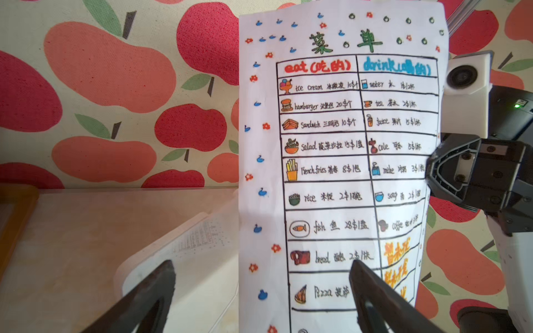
Q1. To point directly at the paper at (343, 65), which way does the arm need to shift in the wrist camera view, upward or downward?
[1] down
[2] up
A1. 2

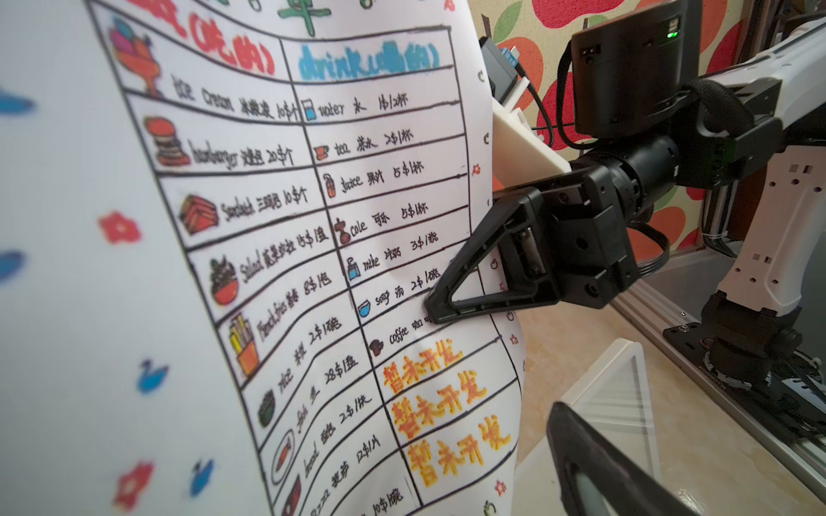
Q2. To point directly at the paper at (331, 428), which way does the arm need to shift in the wrist camera view, upward or downward?
[1] up
[2] down
A2. 2

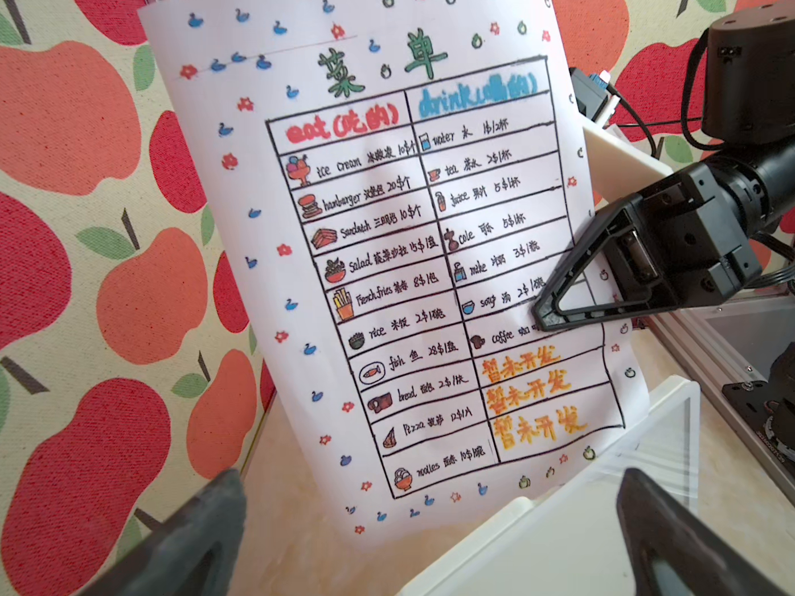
Q3. To point directly at the menu at (369, 88), which way does the arm need to shift in the wrist camera view, upward or downward?
[1] down
[2] up
A3. 2

